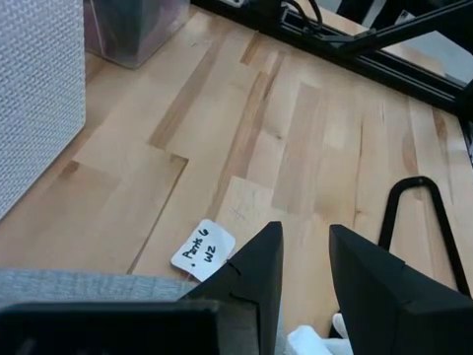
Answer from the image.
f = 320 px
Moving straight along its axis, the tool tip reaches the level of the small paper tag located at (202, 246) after 0.136 m.
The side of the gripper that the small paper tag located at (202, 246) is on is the left.
